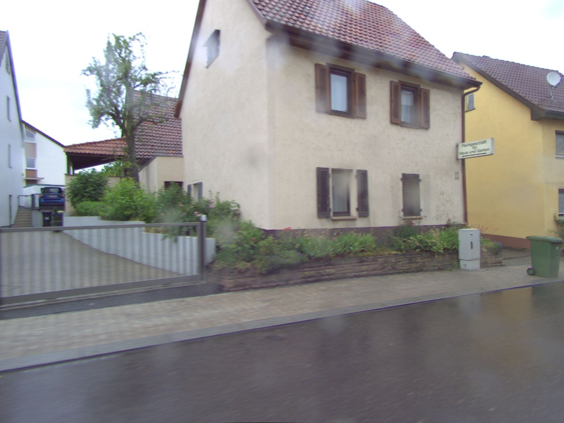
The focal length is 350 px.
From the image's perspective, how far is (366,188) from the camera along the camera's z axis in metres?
10.1

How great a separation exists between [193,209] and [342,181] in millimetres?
4281

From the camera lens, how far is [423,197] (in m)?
11.3

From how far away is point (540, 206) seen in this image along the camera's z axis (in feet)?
50.1

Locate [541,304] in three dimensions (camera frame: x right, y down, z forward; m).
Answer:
(6.98, 2.42, 9.75)

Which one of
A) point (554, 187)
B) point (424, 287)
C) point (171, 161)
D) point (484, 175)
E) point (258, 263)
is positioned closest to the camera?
point (258, 263)

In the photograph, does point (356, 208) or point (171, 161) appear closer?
point (356, 208)

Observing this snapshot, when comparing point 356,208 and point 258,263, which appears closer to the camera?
point 258,263

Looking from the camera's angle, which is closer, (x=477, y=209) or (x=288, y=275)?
(x=288, y=275)

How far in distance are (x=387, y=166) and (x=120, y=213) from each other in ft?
28.2

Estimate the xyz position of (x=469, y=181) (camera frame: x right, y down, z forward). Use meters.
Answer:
(9.47, -1.48, 18.17)

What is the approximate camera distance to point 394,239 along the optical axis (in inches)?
382

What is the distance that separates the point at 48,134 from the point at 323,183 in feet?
131

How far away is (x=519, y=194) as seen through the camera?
52.4 feet

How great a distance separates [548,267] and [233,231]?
28.1 ft

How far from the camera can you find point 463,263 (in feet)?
33.9

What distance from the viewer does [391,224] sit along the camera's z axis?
1050 cm

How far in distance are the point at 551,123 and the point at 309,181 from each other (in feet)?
43.0

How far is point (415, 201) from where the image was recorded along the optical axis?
1112 centimetres

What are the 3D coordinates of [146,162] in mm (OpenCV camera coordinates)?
(-6316, -2182, 15832)

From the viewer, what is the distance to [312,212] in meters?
8.99

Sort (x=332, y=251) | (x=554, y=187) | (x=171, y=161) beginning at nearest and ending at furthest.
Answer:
1. (x=332, y=251)
2. (x=171, y=161)
3. (x=554, y=187)

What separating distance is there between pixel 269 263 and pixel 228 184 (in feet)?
11.9
